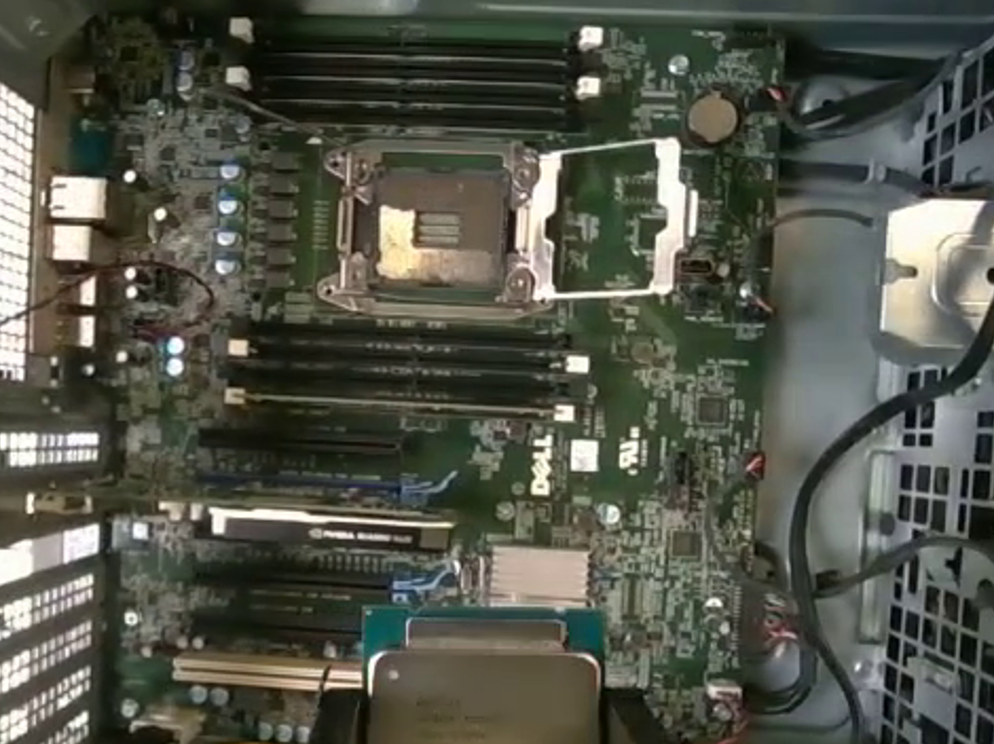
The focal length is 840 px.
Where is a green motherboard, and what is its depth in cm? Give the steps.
Location: (451, 364)
Edges: (111, 374), (760, 391)
Apparent size = √((760 − 111)² + (391 − 374)²) = 649 px
Real size ≈ 28.6 cm
Depth = focal length × real size ÷ apparent size = 840 × 28.6 ÷ 649 = 37.0 cm
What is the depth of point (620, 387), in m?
0.36
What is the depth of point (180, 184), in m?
0.37
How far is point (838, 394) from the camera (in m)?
0.37
